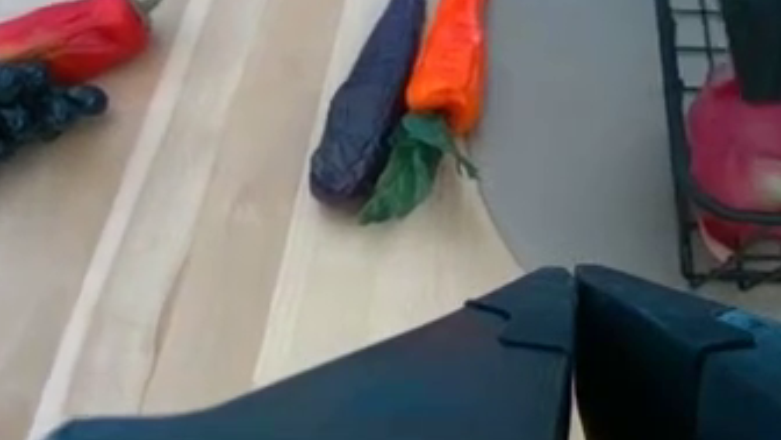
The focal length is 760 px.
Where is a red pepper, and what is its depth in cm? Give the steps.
Pixel: (87, 33)
Endpoints: (46, 8), (67, 82)
Size in pixels = sqrt((67 - 46)^2 + (82 - 8)^2) = 77 px
Physical size: about 4.1 cm
Depth = focal length * physical size / size in pixels = 760 * 4.1 / 77 = 40.5 cm
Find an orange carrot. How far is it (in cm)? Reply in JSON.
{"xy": [442, 91], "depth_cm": 38.1}
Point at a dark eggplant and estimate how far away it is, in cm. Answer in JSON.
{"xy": [366, 110], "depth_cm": 38.1}
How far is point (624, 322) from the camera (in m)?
0.079
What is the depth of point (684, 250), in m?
0.358
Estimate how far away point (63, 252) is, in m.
0.373
